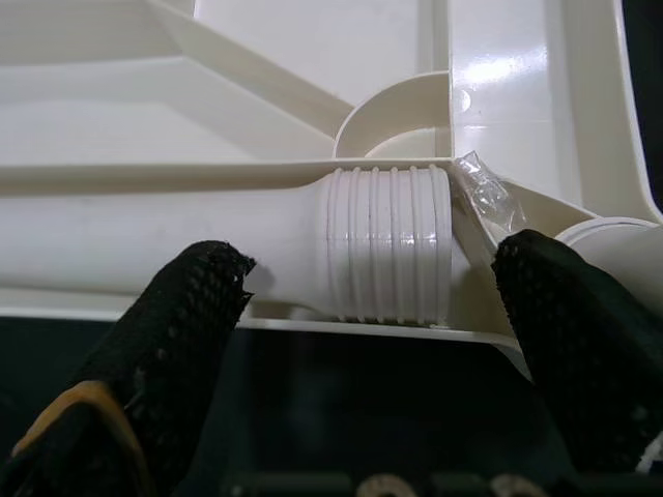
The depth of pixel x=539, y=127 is 13 cm.
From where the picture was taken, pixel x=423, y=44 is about 14 cm away.
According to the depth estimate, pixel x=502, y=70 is 14 cm from the camera.
